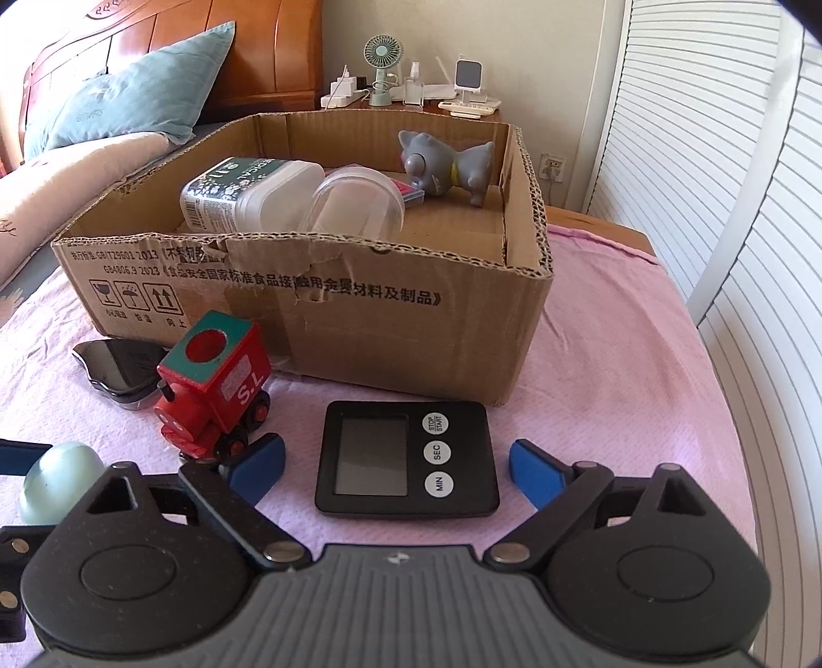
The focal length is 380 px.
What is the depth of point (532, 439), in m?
0.161
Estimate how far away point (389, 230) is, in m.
0.195
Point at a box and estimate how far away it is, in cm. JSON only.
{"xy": [360, 309], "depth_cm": 13.8}
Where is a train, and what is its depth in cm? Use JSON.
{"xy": [216, 386], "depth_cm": 12.4}
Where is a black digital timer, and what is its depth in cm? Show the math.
Position in the image: (409, 458)
Opposite edges: (319, 460), (494, 460)
Size in the image = 494 - 319 = 175 px
Physical size: about 7.0 cm
Distance = focal length * physical size / size in the image = 380 * 7.0 / 175 = 15.2 cm
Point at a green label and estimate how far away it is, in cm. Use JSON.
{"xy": [230, 177], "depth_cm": 21.1}
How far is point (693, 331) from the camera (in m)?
0.215
